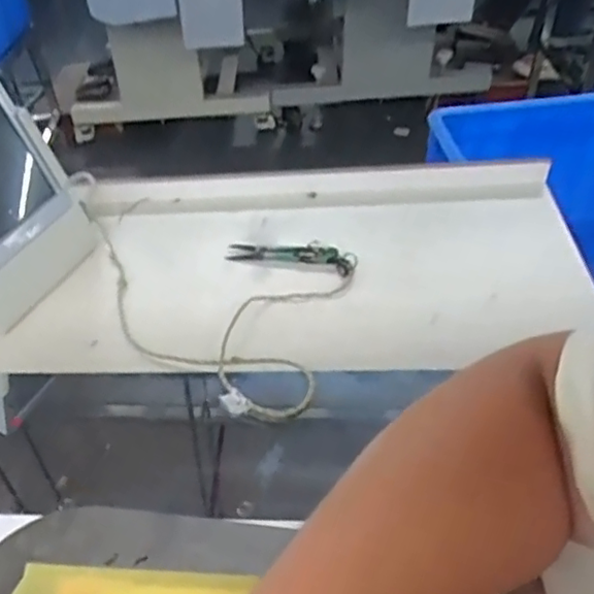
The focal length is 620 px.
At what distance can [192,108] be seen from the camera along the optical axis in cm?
271.4

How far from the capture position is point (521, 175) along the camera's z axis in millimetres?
694

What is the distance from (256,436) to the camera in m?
0.428

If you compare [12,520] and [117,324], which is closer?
[12,520]

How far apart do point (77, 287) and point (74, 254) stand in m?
0.041

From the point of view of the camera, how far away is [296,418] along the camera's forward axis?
0.439 m

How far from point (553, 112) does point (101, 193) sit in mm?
613

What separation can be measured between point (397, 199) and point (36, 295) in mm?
379

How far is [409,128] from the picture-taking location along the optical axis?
260.1 centimetres

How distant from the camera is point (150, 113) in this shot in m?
2.754

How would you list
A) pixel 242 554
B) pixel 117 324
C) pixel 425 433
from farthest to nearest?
pixel 117 324 → pixel 242 554 → pixel 425 433

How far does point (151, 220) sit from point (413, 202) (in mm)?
275

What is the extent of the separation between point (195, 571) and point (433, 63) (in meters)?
2.679

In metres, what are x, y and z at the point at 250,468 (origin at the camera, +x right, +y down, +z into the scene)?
(-0.032, 0.116, 0.408)

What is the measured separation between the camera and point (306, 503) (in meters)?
0.384

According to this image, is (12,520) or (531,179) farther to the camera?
(531,179)

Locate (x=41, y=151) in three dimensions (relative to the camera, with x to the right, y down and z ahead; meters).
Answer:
(-0.245, -0.137, 0.596)

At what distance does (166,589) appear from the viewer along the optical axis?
13.36 inches

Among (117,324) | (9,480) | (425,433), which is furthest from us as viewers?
(117,324)

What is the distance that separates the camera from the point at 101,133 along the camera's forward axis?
276.6cm

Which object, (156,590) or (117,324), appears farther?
(117,324)

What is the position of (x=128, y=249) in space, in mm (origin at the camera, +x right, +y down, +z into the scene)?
(-174, -47, 635)

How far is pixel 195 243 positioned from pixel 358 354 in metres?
0.206
